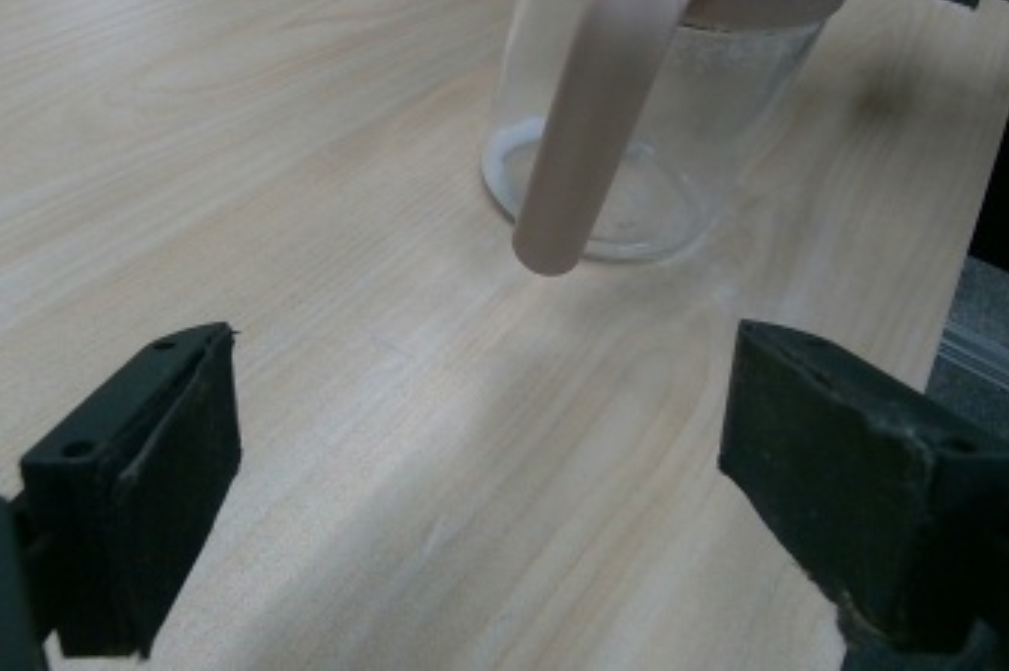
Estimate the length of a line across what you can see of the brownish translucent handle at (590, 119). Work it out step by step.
Real size ~ 1.7 cm
Edges: (553, 104), (628, 135)
Apparent size = sqrt((628 - 553)**2 + (135 - 104)**2) = 81 px
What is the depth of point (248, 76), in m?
0.244
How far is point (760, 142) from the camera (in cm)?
25.7
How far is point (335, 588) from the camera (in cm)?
13.0
